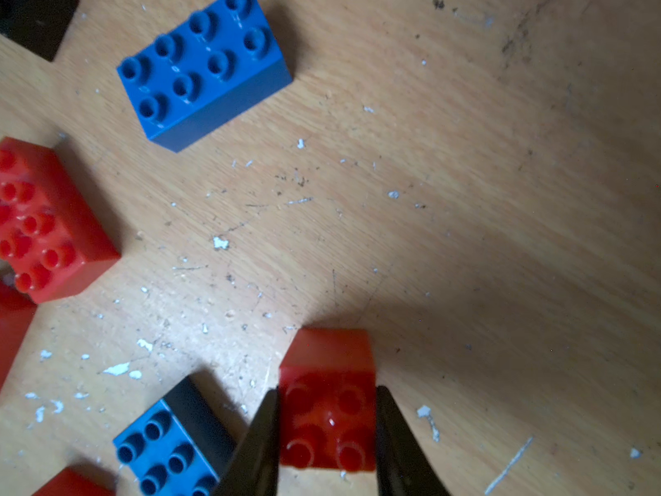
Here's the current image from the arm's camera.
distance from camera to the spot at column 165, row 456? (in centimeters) 11.3cm
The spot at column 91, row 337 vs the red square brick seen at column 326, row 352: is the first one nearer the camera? no
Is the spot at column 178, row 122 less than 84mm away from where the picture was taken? no
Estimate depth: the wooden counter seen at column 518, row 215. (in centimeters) 11.8cm
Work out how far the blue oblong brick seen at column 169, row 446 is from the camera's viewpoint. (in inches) 4.5in
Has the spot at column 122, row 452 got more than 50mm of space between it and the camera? yes
